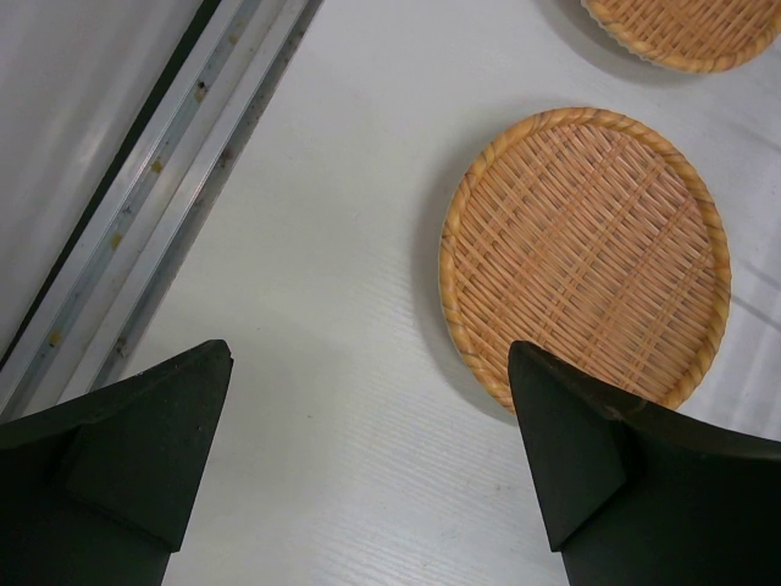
How far forward of the tool tip is the woven plate at (583, 244), along the tool axis?
[a] 0.072 m [b] 0.105 m
b
Is the robot's tool lined up with the woven plate at (583, 244), allowing 0.05 m of error?
[a] No [b] Yes
a
